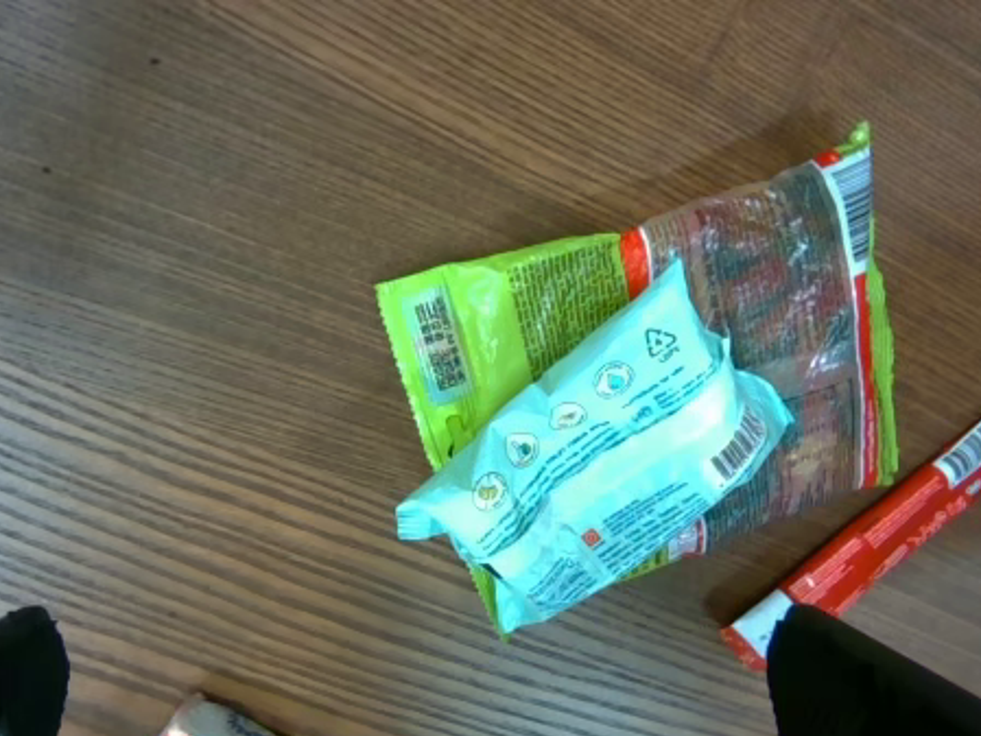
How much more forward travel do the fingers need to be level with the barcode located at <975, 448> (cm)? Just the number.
18.4
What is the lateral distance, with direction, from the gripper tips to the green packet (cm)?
right: 2.1
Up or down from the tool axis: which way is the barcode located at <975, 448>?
down
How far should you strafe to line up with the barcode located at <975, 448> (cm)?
right: 23.2
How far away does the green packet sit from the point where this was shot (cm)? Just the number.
23.5
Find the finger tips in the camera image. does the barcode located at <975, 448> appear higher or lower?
higher
